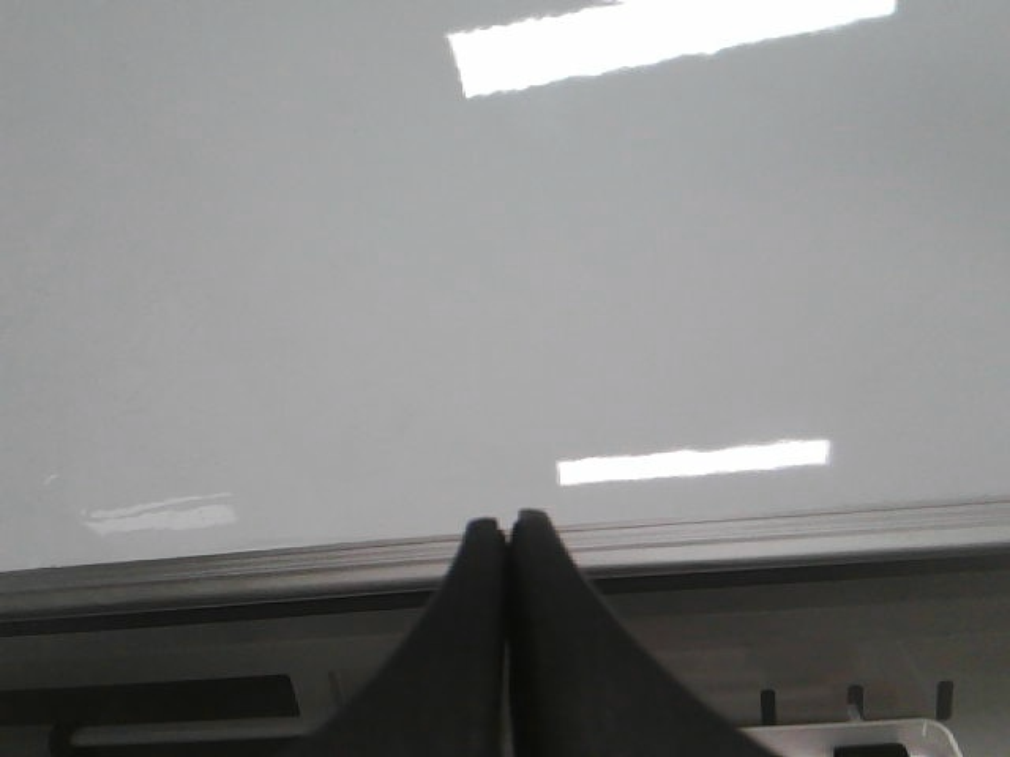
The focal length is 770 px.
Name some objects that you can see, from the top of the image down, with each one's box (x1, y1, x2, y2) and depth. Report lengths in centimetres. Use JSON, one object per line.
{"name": "rectangular ceiling light", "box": [448, 0, 896, 98], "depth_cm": 34.6}
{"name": "rectangular ceiling light", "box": [557, 440, 830, 486], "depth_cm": 30.6}

